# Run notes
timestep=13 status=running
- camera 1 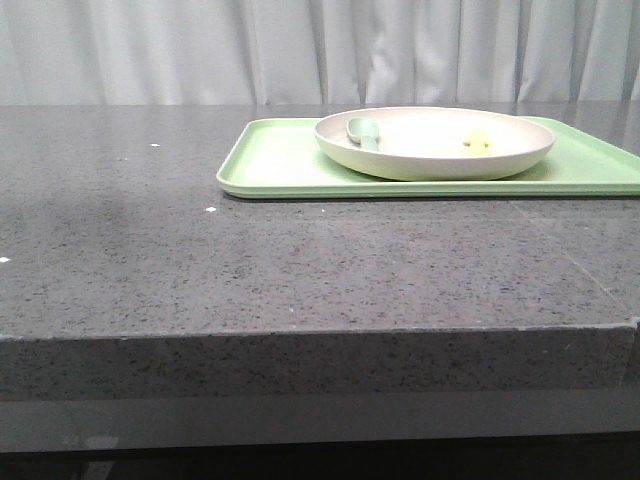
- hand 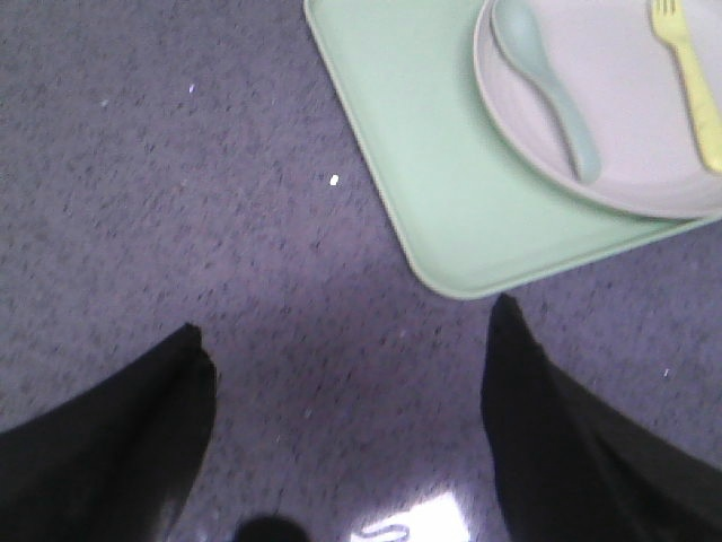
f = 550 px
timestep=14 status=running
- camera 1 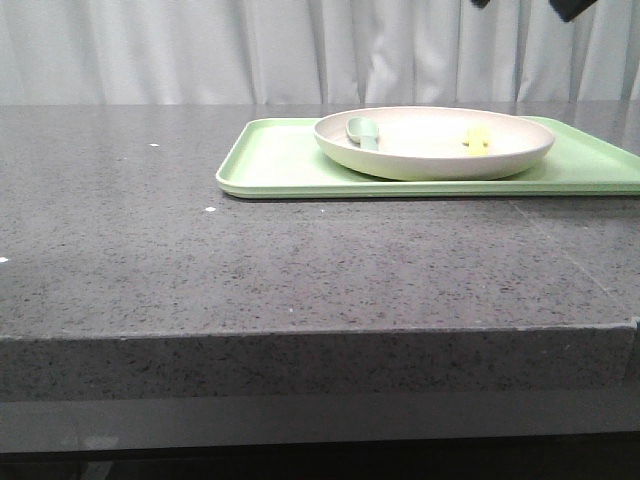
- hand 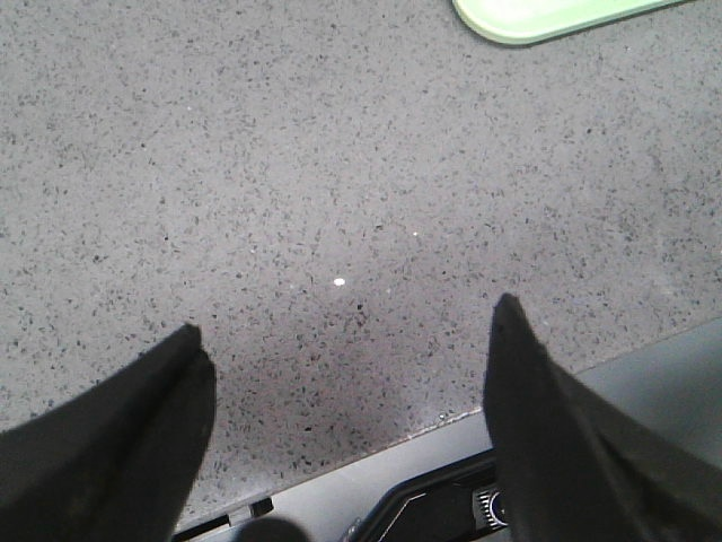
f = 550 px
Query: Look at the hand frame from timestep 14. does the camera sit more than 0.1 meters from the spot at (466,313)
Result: yes
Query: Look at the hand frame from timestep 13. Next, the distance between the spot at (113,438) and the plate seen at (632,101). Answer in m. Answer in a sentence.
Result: Measured point to point, the spot at (113,438) and the plate seen at (632,101) are 0.402 meters apart.
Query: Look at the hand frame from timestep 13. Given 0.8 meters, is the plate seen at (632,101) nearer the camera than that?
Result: yes
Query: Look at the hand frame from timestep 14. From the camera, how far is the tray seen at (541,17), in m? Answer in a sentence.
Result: The tray seen at (541,17) has a depth from the camera of 0.312 meters.
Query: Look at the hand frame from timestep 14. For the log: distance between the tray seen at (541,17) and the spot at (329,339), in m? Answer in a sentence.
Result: The direct distance between the tray seen at (541,17) and the spot at (329,339) works out to 0.214 meters.
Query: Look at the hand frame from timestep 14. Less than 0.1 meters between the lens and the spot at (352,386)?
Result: no
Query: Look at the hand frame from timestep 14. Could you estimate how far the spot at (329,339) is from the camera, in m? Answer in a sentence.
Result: The camera sees the spot at (329,339) at a depth of 0.257 meters.
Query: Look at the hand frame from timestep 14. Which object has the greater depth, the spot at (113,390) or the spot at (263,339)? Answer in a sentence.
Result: Comparing how far the spot at (113,390) and the spot at (263,339) are from the camera, the farther is the spot at (263,339).
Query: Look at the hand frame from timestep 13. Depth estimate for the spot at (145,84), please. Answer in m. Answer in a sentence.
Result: The picture puts the spot at (145,84) at a depth of 0.373 meters.
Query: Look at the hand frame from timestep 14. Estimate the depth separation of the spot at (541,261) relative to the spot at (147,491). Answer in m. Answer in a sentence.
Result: The spot at (541,261) sits deeper in the scene than the spot at (147,491), by 0.186 meters.
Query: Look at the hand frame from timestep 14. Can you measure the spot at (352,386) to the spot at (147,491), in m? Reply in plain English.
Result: Straight-line distance, the spot at (352,386) to the spot at (147,491): 0.170 meters.
